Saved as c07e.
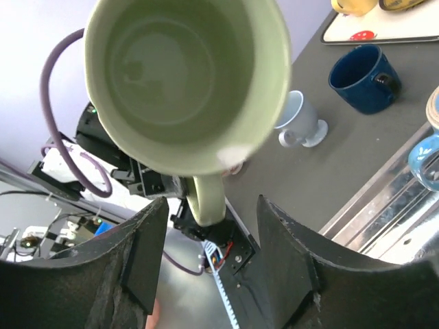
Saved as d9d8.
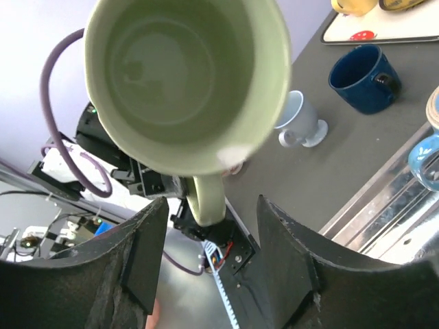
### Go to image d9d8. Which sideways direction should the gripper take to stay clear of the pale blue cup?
Left.

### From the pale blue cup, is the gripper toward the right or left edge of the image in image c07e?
Left.

